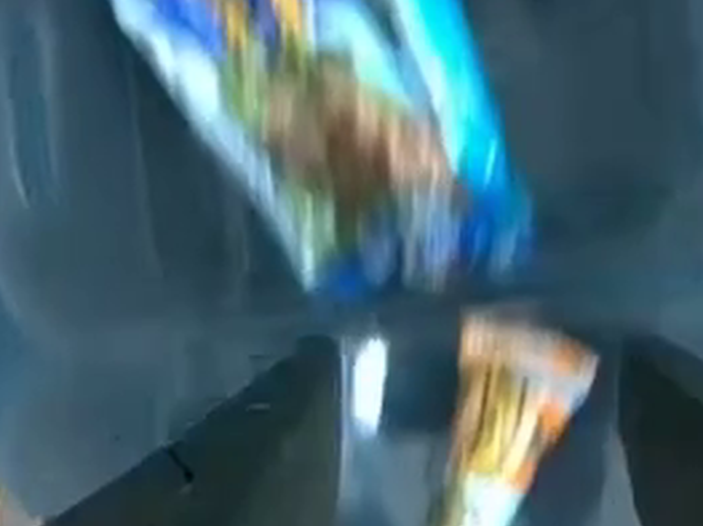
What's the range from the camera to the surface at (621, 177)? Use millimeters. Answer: 272 millimeters.
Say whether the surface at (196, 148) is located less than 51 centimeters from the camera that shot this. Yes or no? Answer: Yes.
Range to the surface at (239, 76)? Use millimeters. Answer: 275 millimeters.
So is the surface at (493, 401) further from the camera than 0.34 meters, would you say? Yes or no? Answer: No.
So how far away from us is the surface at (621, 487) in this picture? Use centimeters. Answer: 26.8 centimeters.
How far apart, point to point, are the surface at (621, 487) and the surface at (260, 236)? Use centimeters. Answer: 13.9 centimeters.
